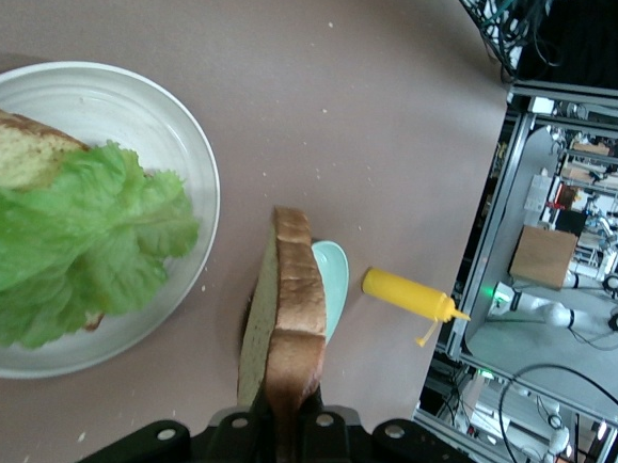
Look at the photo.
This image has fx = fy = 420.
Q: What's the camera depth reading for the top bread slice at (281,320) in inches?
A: 5.6
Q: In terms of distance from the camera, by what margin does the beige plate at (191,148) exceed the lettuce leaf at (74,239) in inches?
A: 3.1
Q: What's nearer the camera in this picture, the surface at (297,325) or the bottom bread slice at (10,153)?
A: surface at (297,325)
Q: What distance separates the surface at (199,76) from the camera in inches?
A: 12.9
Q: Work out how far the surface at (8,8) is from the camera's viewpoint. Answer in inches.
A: 8.7
